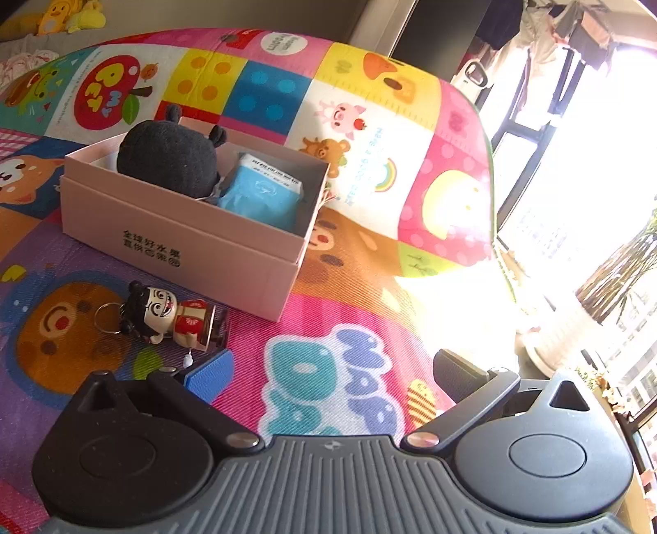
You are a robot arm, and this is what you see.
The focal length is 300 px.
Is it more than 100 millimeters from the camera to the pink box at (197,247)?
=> yes
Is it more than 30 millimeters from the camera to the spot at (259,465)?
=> yes
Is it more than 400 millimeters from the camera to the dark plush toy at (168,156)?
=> no
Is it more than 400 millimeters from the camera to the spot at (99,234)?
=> no
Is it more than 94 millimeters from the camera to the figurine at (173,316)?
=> yes
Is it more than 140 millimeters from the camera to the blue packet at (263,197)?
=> yes
